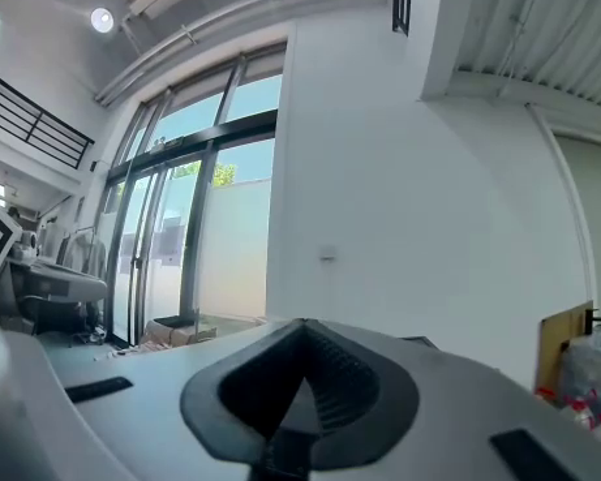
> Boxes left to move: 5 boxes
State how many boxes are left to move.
5 boxes
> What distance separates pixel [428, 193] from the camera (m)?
1.05
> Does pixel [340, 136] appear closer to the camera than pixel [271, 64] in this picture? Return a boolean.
True
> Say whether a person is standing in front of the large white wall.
No, nobody is standing in front of the white wall.
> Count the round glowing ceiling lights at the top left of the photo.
one
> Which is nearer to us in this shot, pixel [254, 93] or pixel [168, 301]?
pixel [168, 301]
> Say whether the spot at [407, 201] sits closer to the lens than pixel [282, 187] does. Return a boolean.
True
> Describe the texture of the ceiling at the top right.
corrugated, with parallel ridges
